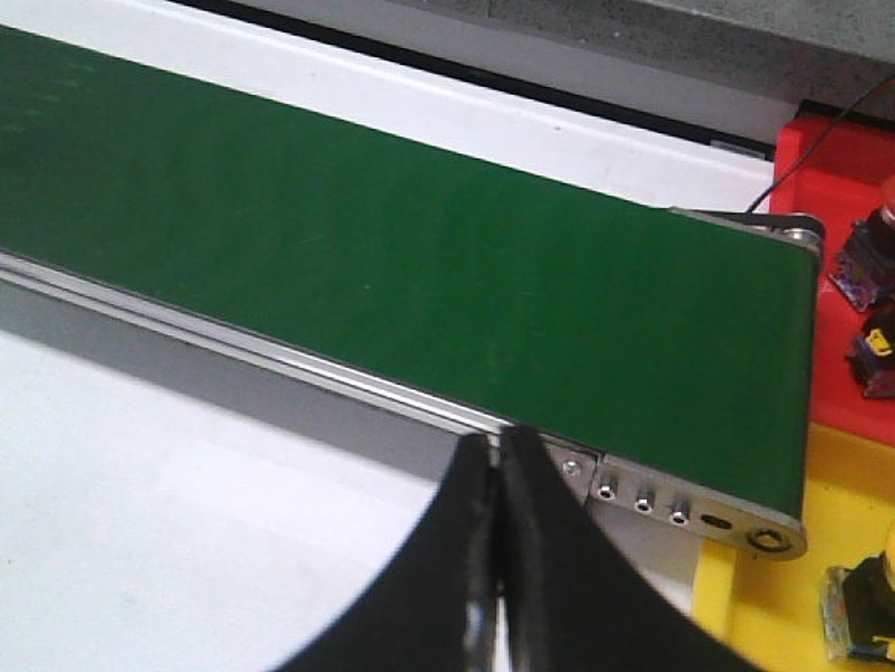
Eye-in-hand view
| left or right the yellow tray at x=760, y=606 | right |
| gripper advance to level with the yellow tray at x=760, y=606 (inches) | 6.4 |
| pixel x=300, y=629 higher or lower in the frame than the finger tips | lower |
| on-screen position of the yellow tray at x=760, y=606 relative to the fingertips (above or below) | below |
